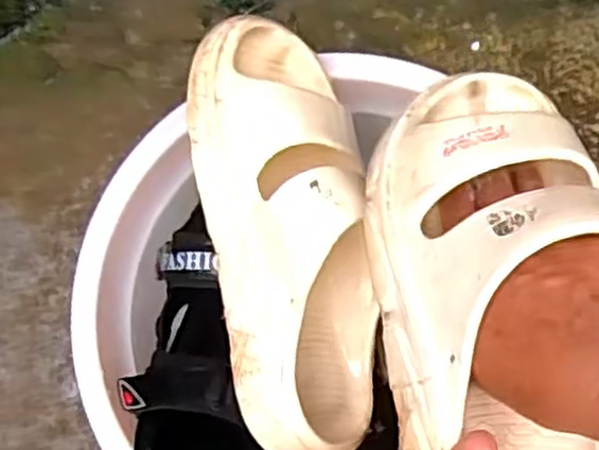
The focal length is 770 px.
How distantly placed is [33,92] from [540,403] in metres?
0.551

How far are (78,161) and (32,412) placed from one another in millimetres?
216

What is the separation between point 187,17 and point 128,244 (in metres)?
0.237

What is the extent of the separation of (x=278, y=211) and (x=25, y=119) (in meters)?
0.350

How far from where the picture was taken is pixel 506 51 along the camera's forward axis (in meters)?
0.651

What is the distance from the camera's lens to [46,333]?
2.182ft

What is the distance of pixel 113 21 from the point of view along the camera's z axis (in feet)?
2.329

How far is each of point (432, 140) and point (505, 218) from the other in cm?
7.3

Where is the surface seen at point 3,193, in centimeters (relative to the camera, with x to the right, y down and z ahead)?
(-25.2, -2.3, 69.6)

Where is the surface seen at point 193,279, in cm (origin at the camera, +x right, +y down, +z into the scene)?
(-6.9, 3.8, 52.3)

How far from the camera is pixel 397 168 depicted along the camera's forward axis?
0.404m

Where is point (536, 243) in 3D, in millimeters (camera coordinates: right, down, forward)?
(103, 9, 328)

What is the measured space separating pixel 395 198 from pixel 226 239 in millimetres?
120

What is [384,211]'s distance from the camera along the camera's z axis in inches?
15.65

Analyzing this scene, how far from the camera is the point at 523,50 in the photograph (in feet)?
2.128

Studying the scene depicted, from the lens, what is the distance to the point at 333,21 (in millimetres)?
683

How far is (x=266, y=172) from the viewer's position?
1.520 ft

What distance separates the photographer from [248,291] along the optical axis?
46.1 centimetres
